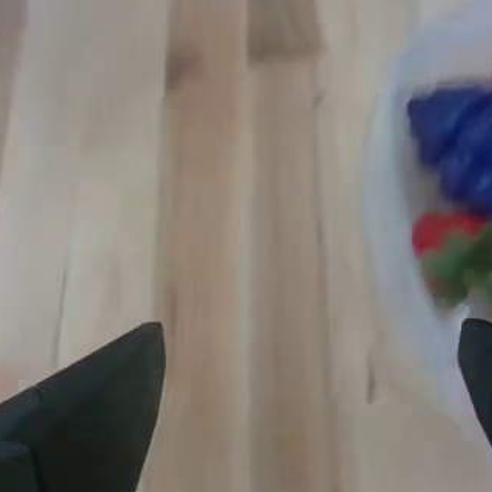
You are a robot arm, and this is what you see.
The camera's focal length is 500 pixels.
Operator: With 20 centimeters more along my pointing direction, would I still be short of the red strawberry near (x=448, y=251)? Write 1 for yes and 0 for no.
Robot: 0
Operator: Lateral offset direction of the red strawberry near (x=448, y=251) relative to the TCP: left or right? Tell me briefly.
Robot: For the red strawberry near (x=448, y=251), it's right.
